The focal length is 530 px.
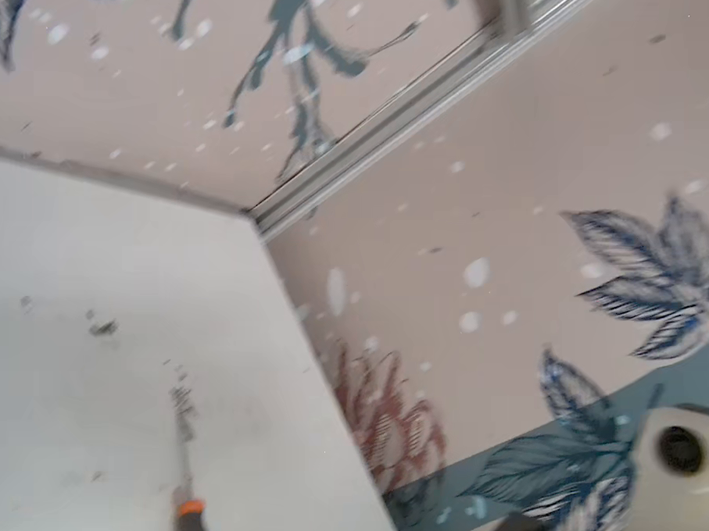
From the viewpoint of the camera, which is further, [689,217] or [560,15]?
[560,15]

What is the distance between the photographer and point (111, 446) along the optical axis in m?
0.355

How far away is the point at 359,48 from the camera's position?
0.612m

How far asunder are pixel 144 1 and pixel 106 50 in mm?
51

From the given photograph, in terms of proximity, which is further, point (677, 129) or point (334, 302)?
point (334, 302)

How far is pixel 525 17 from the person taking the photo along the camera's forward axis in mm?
634

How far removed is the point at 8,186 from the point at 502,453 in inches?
24.04

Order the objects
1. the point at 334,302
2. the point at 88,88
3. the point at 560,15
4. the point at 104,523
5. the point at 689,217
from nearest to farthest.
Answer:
the point at 104,523 → the point at 88,88 → the point at 689,217 → the point at 560,15 → the point at 334,302

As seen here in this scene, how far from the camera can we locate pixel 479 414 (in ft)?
2.277

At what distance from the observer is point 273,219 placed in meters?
0.809

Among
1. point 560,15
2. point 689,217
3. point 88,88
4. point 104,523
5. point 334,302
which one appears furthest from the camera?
point 334,302

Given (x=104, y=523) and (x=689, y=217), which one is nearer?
(x=104, y=523)

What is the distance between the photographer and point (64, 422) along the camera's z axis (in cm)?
33.4

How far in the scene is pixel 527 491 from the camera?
0.667 meters

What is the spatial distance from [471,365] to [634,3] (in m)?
0.439

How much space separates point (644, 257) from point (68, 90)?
2.030 ft

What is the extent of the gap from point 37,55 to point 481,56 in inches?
19.93

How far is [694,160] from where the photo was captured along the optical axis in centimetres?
62.2

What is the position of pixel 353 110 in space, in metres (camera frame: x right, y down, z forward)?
(-0.002, -0.184, 0.715)

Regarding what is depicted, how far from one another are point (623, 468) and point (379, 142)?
19.64 inches

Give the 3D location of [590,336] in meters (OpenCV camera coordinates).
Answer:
(0.286, 0.085, 0.649)

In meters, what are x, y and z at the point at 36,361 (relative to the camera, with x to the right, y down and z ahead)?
(-0.213, 0.061, 0.339)

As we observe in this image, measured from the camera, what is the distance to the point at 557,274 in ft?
2.188
